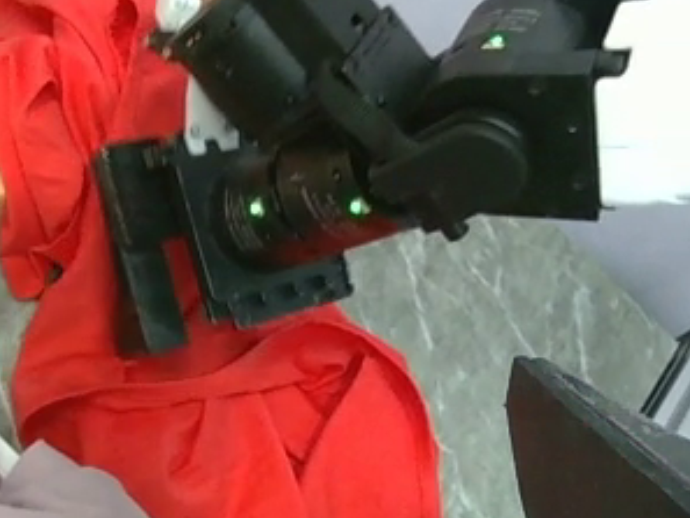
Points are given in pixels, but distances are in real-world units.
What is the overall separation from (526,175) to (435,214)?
36mm

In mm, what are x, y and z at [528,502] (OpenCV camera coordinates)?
(28, 37, 139)

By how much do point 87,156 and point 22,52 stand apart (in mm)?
66

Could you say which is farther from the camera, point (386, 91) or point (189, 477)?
point (189, 477)

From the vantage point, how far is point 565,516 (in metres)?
0.121

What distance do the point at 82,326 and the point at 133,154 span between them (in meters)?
0.094

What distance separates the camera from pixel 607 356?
26.87 inches

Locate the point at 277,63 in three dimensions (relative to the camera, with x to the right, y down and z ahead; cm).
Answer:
(-2.5, -7.1, 33.2)

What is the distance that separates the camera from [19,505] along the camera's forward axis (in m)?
0.301

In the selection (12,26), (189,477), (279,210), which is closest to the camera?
(279,210)

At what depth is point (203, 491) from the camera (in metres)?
0.453

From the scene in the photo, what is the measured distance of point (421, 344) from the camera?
606mm

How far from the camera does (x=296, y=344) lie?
1.729 feet

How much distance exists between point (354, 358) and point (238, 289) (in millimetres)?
137

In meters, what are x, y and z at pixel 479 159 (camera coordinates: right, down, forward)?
(0.044, -0.033, 0.301)

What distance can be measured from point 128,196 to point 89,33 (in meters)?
0.119

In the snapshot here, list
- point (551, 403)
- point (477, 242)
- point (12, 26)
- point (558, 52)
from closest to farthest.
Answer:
point (551, 403) → point (558, 52) → point (12, 26) → point (477, 242)

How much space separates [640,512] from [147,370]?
39.4cm

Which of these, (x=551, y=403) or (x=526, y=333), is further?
(x=526, y=333)

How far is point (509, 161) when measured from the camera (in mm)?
298

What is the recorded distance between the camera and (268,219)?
1.246 feet

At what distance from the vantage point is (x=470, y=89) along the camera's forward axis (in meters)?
0.303

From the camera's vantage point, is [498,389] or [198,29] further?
[498,389]
